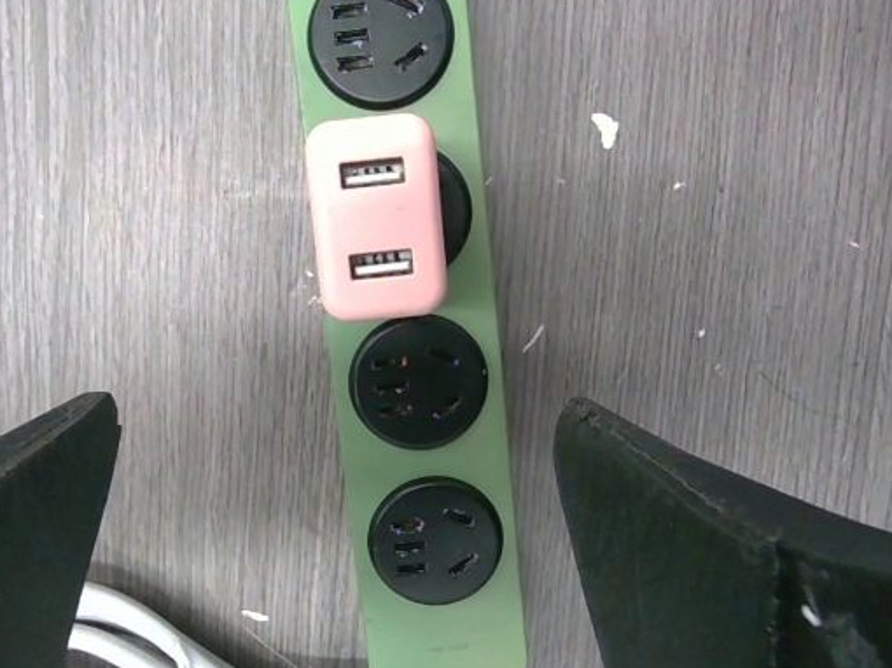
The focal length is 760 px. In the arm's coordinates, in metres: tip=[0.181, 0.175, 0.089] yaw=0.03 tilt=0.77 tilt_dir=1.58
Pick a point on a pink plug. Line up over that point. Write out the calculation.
Pink plug: at (371, 154)
Where the gripper would land: (328, 370)
Offset right in the image ≈ 0.008 m
Offset up in the image ≈ 0.050 m
Image right, in the arm's axes = (cos(yaw), sin(yaw)) = (cos(0.03), sin(0.03)) = (1.000, 0.030)
Image up, in the arm's axes = (-sin(yaw), cos(yaw)) = (-0.030, 1.000)
Move = offset right · image right + offset up · image up = 0.008 · (1.000, 0.030) + 0.050 · (-0.030, 1.000) = (0.007, 0.050) m
Goal = tip + move = (0.181, 0.175) + (0.007, 0.050) = (0.188, 0.225) m
Distance to move = √(0.007² + 0.050²) = 0.050 m
Lined up before the move (within 0.02 m)? 0.050 ≥ 0.02, so no
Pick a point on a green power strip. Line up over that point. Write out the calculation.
Green power strip: at (448, 649)
Where the gripper would land: (328, 370)
Offset right in the image ≈ 0.033 m
Offset up in the image ≈ -0.080 m
Image right, in the arm's axes = (cos(yaw), sin(yaw)) = (cos(0.03), sin(0.03)) = (1.000, 0.030)
Image up, in the arm's axes = (-sin(yaw), cos(yaw)) = (-0.030, 1.000)
Move = offset right · image right + offset up · image up = 0.033 · (1.000, 0.030) + (-0.080) · (-0.030, 1.000) = (0.035, -0.079) m
Goal = tip + move = (0.181, 0.175) + (0.035, -0.079) = (0.216, 0.096) m
Distance to move = √(0.035² + (-0.079)²) = 0.086 m
Lined up before the move (within 0.02 m)? 0.086 ≥ 0.02, so no
